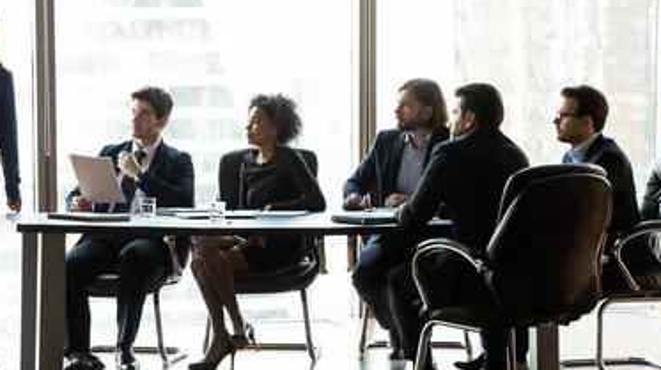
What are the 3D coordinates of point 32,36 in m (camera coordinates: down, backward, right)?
(-0.78, -7.27, -1.56)

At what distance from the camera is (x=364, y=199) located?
6.39m

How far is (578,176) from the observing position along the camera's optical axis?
4850mm

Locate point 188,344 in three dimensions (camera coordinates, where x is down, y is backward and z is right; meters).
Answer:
(0.80, -6.98, -0.71)

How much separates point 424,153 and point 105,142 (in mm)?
1994

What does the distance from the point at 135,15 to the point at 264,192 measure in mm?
1682

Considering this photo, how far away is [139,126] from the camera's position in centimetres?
630

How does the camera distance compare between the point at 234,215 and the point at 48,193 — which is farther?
the point at 48,193

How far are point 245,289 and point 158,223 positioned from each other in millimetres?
928

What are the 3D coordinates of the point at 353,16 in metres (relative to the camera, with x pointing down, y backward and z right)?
(-0.94, -7.83, 0.13)

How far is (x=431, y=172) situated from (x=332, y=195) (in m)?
2.77

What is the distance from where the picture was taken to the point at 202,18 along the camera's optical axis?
764cm

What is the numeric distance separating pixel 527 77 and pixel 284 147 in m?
2.26

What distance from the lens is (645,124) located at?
8.39 m

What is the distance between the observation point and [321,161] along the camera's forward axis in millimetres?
7891

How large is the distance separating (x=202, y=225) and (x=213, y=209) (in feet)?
1.06

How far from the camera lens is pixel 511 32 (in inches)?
320

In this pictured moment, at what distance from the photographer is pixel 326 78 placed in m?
7.85

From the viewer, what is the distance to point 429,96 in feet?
20.7

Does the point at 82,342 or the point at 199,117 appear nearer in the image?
the point at 82,342

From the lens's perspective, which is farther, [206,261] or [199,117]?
[199,117]
